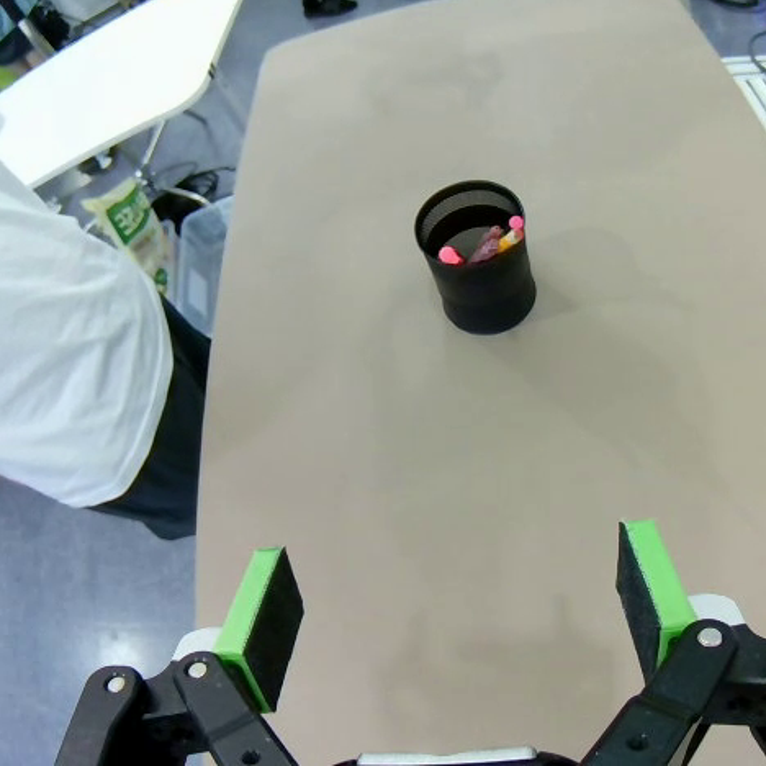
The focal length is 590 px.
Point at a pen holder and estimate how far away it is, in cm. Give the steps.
Pixel: (486, 295)
Edges: (454, 184), (510, 328)
Size in pixels = sqrt((510 - 454)**2 + (328 - 184)**2) = 155 px
Physical size ~ 12.5 cm
Distance from the camera = focal length * physical size / size in pixels = 590 * 12.5 / 155 = 47.6 cm
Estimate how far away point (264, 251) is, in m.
0.595
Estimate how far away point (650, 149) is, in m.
0.544
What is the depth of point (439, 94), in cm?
64.1
